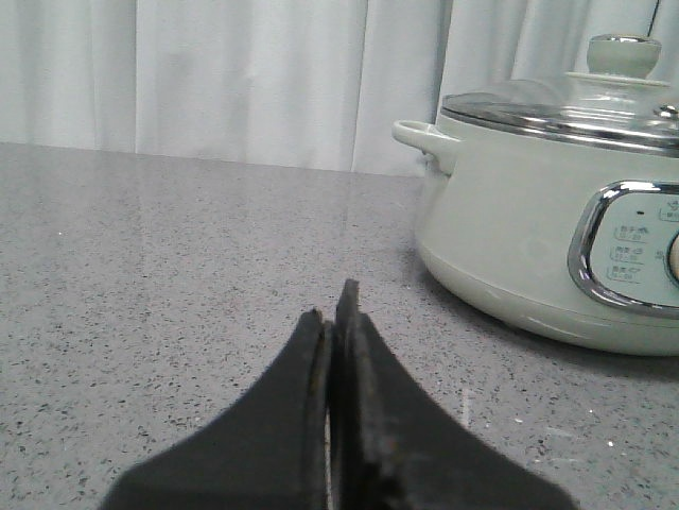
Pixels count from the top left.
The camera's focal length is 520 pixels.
sensor-to-knob at (613, 53) distance: 35.4 cm
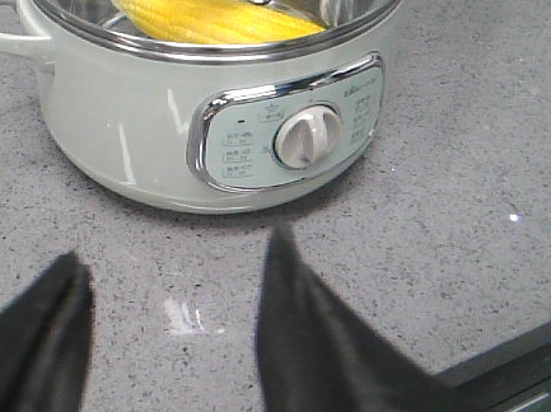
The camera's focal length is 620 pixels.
sensor-to-knob at (306, 141) distance: 33.3 cm
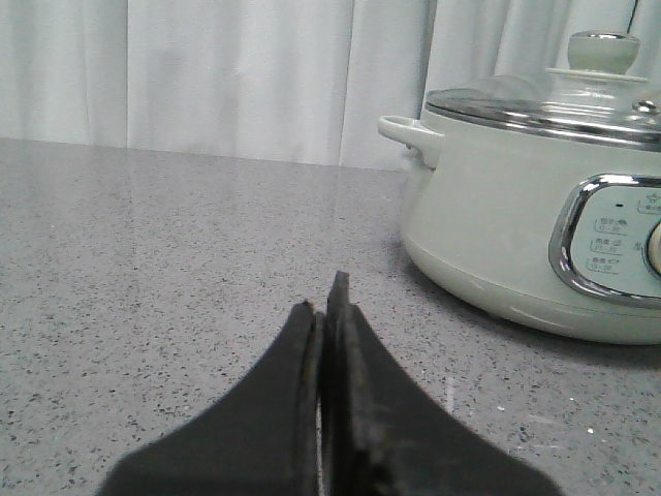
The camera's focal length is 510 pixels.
sensor-to-knob at (595, 51) distance: 35.2 cm
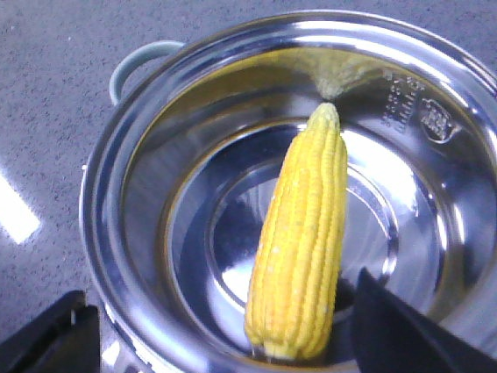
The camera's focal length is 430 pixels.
sensor-to-corn distance: 23.6 cm
